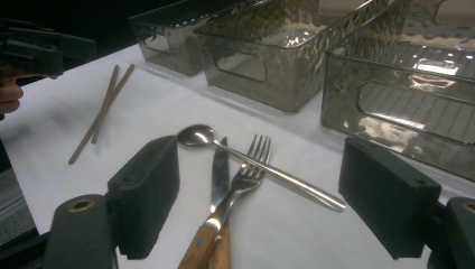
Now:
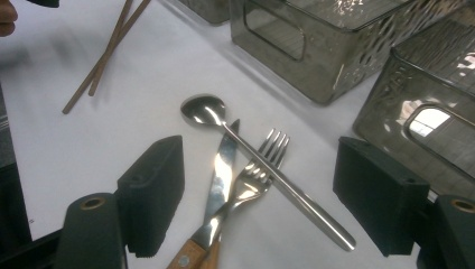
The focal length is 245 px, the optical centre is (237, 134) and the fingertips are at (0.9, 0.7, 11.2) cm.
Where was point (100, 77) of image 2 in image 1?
[99, 130]
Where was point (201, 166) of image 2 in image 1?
[198, 177]
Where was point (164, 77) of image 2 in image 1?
[155, 120]
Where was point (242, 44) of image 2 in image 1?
[217, 83]
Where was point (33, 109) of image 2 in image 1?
[39, 167]
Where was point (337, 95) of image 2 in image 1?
[302, 103]
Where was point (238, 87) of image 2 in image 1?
[220, 115]
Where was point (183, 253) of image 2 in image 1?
[198, 236]
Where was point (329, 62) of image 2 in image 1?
[287, 75]
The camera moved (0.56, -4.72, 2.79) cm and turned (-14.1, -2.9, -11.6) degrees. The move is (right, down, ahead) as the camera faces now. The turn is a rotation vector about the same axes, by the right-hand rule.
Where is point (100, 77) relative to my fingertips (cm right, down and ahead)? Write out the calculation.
In image 1: (99, 130)
Lens distortion: small
Without the rotation = (99, 130) rotated by (14.1, 2.9, 11.6) degrees = (118, 42)
Shift in y = 42 - 77 = -35 px
Pixels from centre = 42 - 134 = -92 px
Depth = (focal length · move down - pixels from centre · move ahead) / shift = (245 · (-4.72) - (-92) · 2.79) / (-35) = (-1156.4 - (-256.68)) / (-35) = -899.72 / (-35) = 25.7 cm
Right of the camera ≈ -14.5 cm
Down from the camera ≈ -6.0 cm
From the fingertips = (right, down, depth) - fingertips = (-14.5, -6.0, 25.7) - (0.9, 0.7, 11.2) = (-15.4, -6.7, 14.5) cm
Between the fingers? no
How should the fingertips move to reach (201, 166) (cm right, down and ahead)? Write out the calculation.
In image 1: (198, 177)
Lens distortion: small
Without the rotation = (198, 177) rotated by (14.1, 2.9, 11.6) degrees = (209, 109)
Shift in y = 109 - 166 = -57 px
Pixels from centre = 109 - 134 = -25 px
Depth = (focal length · move down - pixels from centre · move ahead) / shift = (245 · (-4.72) - (-25) · 2.79) / (-57) = (-1156.4 - (-69.75)) / (-57) = -1086.65 / (-57) = 19.1 cm
Right of the camera = (x - centre x) · depth / focal length = (201 - 237) · 19.1 / 245 = -2.8 cm
Down from the camera = (y - centre y) · depth / focal length = (166 - 134) · 19.1 / 245 = 2.5 cm
From the fingertips = (right, down, depth) - fingertips = (-2.8, 2.5, 19.1) - (0.9, 0.7, 11.2) = (-3.7, 1.8, 7.9) cm
Between the fingers? no
